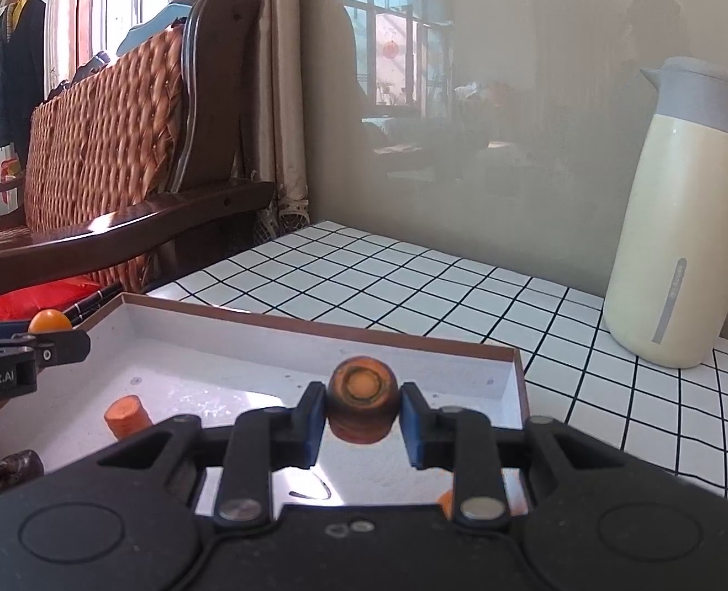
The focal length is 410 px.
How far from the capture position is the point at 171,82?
52.1cm

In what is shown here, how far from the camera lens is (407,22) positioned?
0.47 meters

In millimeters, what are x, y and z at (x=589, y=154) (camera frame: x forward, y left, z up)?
(401, -258, 161)

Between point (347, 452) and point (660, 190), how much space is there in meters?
0.32

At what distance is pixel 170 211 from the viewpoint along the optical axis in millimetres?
483

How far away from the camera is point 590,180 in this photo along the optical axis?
0.41 meters

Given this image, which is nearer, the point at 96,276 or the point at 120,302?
the point at 120,302

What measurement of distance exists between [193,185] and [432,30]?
40.4 cm

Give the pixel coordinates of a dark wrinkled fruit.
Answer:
[17,469]

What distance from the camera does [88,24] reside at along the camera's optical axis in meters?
1.27

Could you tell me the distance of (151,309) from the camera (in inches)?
12.71

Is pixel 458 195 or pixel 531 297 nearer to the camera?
pixel 531 297

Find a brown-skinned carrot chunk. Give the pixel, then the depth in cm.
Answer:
(363, 405), 12.8 cm

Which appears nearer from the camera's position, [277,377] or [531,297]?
[277,377]

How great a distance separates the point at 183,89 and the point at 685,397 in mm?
726

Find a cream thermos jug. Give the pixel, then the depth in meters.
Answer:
(700, 212), 0.245 meters

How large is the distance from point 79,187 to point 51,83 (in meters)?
1.17

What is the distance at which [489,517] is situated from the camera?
0.178 ft

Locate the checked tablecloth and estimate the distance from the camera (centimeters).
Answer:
(429, 278), 46.3 centimeters

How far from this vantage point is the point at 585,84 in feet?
1.22

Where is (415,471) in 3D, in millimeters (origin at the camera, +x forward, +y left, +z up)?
(229, -31, -105)
